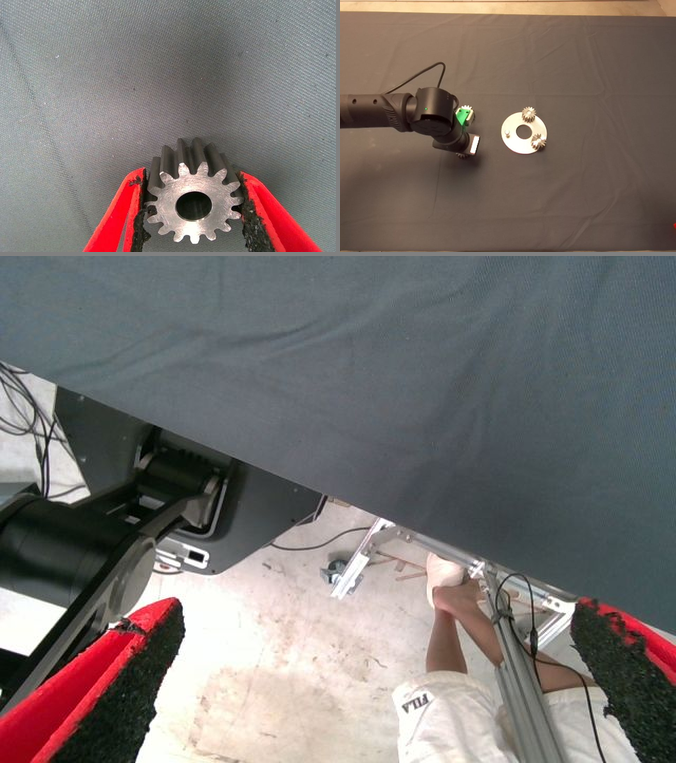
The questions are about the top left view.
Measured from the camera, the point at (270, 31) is 0.086 m away.
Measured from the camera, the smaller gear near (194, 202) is 0.088 m away.
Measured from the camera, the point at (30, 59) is 0.089 m away.
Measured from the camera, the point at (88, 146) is 0.104 m away.
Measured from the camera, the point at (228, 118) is 0.099 m away.
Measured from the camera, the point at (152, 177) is 0.084 m away.
